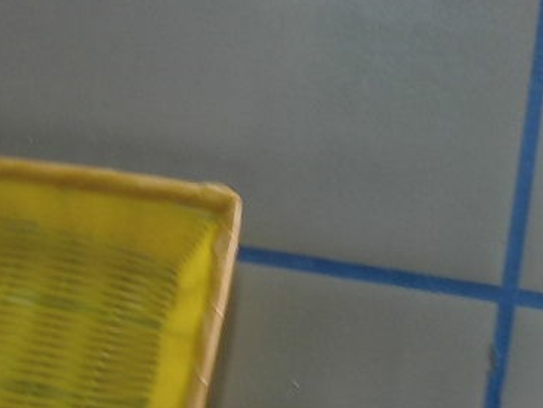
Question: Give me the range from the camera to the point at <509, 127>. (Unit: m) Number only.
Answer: 0.403

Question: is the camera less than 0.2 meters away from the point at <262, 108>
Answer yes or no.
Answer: no

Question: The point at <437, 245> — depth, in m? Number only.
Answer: 0.392

